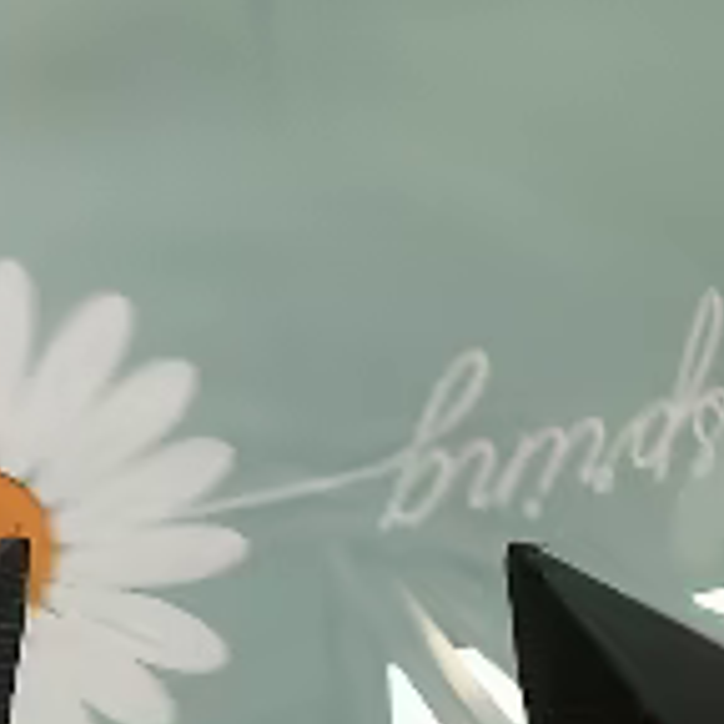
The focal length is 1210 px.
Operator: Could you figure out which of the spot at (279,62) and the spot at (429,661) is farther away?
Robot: the spot at (429,661)
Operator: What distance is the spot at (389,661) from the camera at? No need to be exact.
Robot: 28 cm
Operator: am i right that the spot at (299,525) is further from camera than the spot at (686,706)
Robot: yes
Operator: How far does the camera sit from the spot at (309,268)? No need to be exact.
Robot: 26 cm
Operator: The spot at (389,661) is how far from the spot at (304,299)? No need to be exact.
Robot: 9 cm
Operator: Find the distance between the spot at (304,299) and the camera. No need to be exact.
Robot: 26 cm
